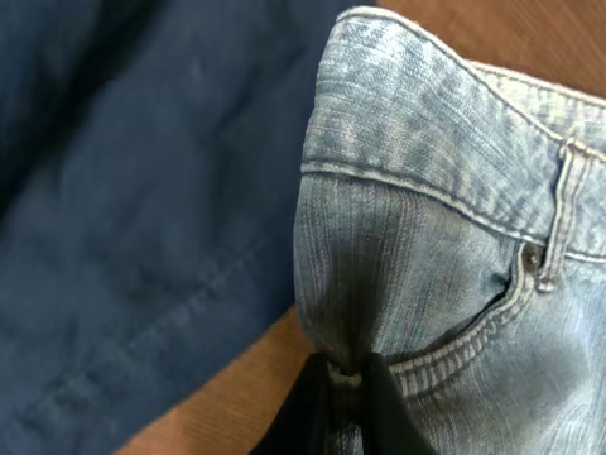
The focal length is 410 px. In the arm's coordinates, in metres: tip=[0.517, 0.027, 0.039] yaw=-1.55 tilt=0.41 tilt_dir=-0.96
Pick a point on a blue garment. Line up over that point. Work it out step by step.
Blue garment: pixel (128, 105)
Going straight down, the gripper lands at: (301, 298)
Error right in the image ~ -0.045 m
Error up in the image ~ 0.060 m
Image right, in the arm's axes = (cos(yaw), sin(yaw)) = (cos(-1.55), sin(-1.55)) = (0.021, -1.000)
Image up, in the arm's axes = (-sin(yaw), cos(yaw)) = (1.000, 0.021)
Move = error right * image right + error up * image up = -0.045 * (0.021, -1.000) + 0.060 * (1.000, 0.021) = (0.059, 0.046) m
Goal = tip + move = (0.517, 0.027) + (0.059, 0.046) = (0.576, 0.073) m
Distance to move = sqrt(0.059**2 + 0.046**2) = 0.075 m
Lined up already (within 0.02 m)? 0.075 >= 0.02, so no
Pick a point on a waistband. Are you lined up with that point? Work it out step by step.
Waistband: pixel (433, 124)
Going straight down, the gripper lands at: (301, 298)
Error right in the image ~ 0.046 m
Error up in the image ~ 0.057 m
Image right, in the arm's axes = (cos(yaw), sin(yaw)) = (cos(-1.55), sin(-1.55)) = (0.021, -1.000)
Image up, in the arm's axes = (-sin(yaw), cos(yaw)) = (1.000, 0.021)
Move = error right * image right + error up * image up = 0.046 * (0.021, -1.000) + 0.057 * (1.000, 0.021) = (0.058, -0.045) m
Goal = tip + move = (0.517, 0.027) + (0.058, -0.045) = (0.575, -0.018) m
Distance to move = sqrt(0.058**2 + (-0.045)**2) = 0.073 m
Lined up (within 0.02 m)? 0.073 >= 0.02, so no
